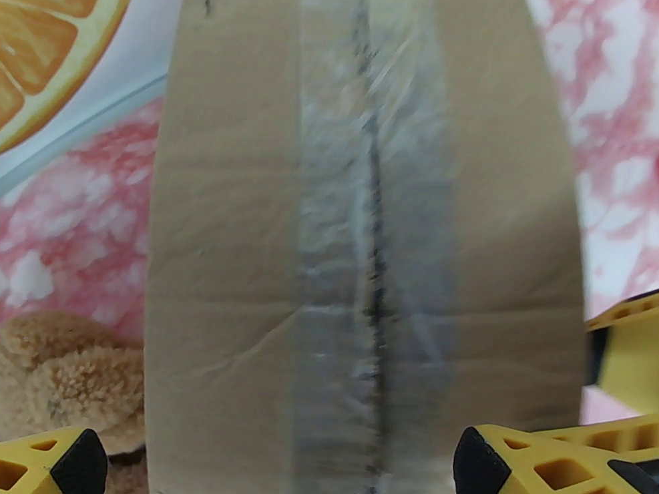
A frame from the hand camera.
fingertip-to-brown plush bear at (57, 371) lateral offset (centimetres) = 9.6 to the left
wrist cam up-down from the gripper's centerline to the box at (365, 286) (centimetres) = 1.7 up
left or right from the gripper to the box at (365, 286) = right
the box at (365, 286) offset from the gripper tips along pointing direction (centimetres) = 3.6
